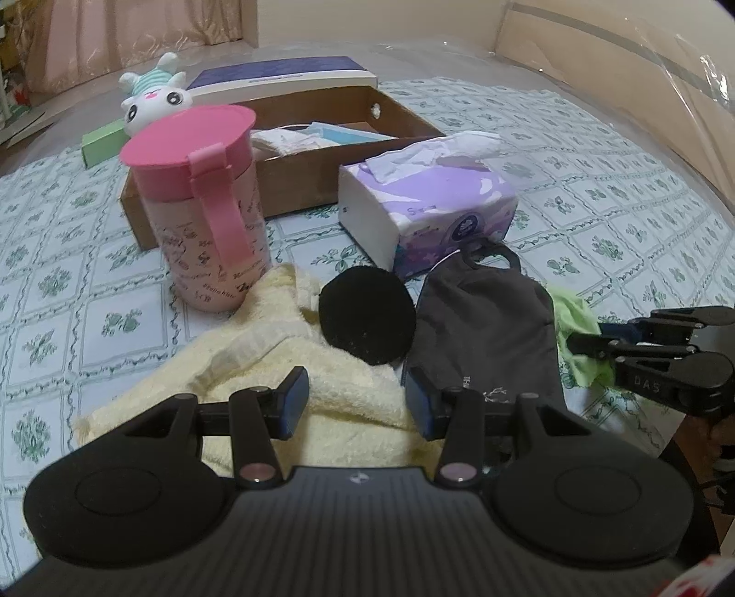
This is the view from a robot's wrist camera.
### Can you see a green box?
yep

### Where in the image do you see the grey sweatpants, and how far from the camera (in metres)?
I don't see the grey sweatpants anywhere in the frame.

### Point to the brown open box.
(294, 175)

### Find a plush toy. Give the pixel, then the depth in metres.
(156, 99), 0.40 meters

### What's the distance from my viewpoint to the pink lidded cup? Tell me briefly.
About 0.18 meters.

